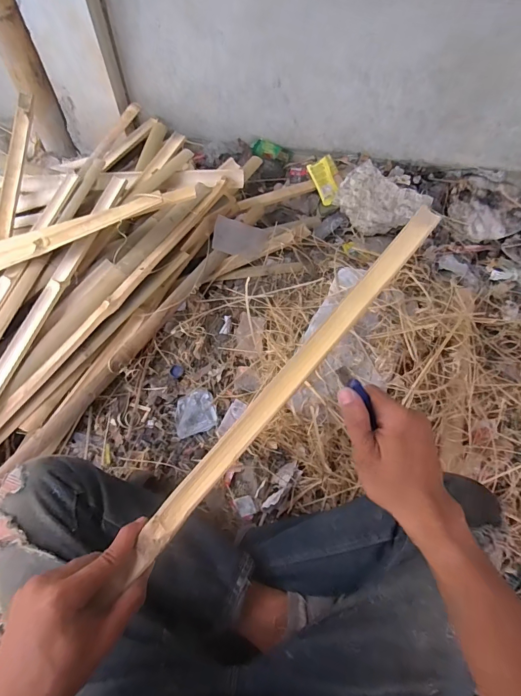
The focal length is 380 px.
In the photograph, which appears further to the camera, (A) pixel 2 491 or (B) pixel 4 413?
(B) pixel 4 413

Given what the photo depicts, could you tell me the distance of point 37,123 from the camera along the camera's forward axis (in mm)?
1017

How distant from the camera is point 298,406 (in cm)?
72.6

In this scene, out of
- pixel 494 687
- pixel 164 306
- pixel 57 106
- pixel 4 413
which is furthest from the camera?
pixel 57 106

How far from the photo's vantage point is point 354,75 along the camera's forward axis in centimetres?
92.1

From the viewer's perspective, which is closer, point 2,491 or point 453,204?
point 2,491

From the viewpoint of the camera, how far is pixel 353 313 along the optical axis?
1.302 feet

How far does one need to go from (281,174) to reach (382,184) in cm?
29.7

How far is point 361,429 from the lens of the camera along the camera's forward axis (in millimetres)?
342

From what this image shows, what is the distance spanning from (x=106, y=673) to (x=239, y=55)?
3.841 feet

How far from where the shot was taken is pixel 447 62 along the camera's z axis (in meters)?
0.88

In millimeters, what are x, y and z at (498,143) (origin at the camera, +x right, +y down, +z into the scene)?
(624, -536, 989)

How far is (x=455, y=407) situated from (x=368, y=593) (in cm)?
40.4

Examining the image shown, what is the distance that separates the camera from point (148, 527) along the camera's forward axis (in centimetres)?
33.9

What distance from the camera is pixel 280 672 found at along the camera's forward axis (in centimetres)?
42.6

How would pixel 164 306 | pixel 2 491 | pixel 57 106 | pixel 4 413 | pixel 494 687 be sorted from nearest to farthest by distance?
1. pixel 494 687
2. pixel 2 491
3. pixel 4 413
4. pixel 164 306
5. pixel 57 106

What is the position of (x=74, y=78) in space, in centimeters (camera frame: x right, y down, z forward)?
(-47.2, -68.1, 95.4)

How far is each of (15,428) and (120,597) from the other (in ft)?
1.72

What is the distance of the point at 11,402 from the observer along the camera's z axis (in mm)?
708

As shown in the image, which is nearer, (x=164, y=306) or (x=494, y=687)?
(x=494, y=687)

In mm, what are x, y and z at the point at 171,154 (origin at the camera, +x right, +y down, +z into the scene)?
(-216, -470, 916)

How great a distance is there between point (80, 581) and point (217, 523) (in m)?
0.45

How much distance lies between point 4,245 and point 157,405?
0.47 m
